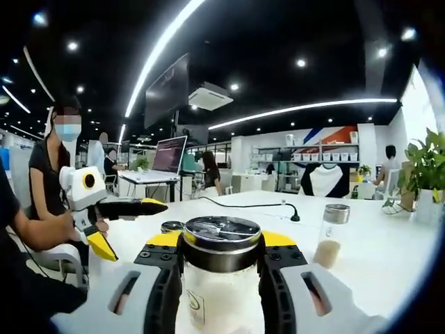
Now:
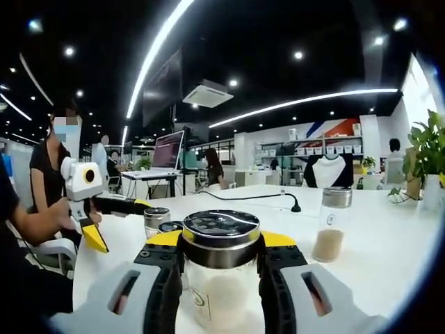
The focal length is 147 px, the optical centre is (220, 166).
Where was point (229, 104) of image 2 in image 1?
[228, 107]
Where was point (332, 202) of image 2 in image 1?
[331, 219]
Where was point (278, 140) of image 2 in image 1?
[275, 145]
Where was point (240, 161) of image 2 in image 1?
[237, 164]
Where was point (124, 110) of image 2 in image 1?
[124, 108]
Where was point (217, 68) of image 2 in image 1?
[220, 72]
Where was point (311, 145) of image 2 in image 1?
[307, 151]
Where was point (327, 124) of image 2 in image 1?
[324, 131]
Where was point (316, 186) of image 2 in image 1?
[312, 194]
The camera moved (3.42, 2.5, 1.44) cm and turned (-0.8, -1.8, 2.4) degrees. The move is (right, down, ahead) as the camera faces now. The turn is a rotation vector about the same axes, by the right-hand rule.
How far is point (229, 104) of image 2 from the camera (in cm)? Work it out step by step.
Same point in image 1: (228, 107)
Lens distortion: too large to triangulate
Estimated depth: about 425.4 cm
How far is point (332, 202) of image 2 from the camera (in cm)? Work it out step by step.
Same point in image 1: (331, 219)
Lens distortion: too large to triangulate
Estimated depth: about 16.7 cm
